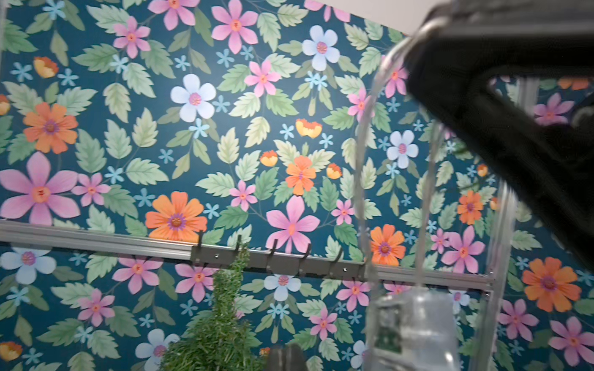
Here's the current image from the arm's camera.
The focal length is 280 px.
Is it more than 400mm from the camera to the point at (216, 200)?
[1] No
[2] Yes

2

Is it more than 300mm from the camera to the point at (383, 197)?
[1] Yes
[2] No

1

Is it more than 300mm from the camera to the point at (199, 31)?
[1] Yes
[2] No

1

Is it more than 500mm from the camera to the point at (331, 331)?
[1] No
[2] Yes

2

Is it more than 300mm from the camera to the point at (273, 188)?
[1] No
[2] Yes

2

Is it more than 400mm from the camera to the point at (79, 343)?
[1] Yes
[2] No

1

